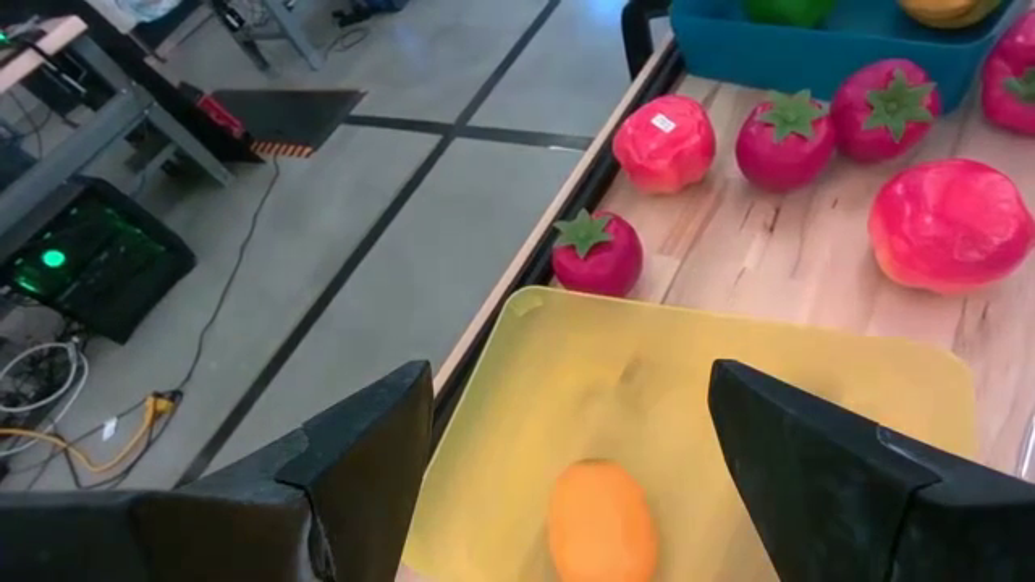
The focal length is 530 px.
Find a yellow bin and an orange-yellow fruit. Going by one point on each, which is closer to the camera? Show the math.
Yellow bin: pixel (587, 388), depth ≈ 37.4 cm
Orange-yellow fruit: pixel (602, 531), depth ≈ 27.0 cm
Comparison: 27.0 < 37.4
Answer: orange-yellow fruit
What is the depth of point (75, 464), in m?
1.832
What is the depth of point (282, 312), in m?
1.891
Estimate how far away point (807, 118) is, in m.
0.367
